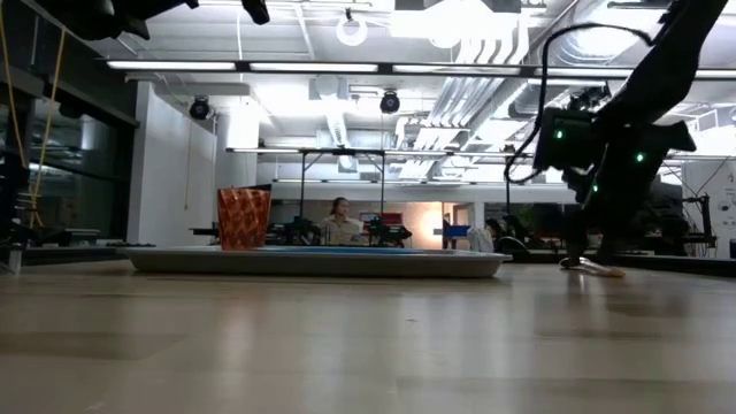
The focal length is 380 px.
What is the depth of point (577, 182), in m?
0.505
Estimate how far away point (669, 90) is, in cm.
39.2
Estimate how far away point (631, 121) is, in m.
0.446
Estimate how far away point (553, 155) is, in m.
0.440
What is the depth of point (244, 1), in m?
0.454
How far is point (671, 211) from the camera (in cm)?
47.5
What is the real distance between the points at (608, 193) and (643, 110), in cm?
9.6
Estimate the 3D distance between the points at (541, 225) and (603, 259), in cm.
13.4
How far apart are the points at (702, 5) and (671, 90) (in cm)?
11.0
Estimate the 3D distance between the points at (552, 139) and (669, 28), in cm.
17.3
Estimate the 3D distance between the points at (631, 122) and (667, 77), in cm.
6.8
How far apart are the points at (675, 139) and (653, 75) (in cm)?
7.2
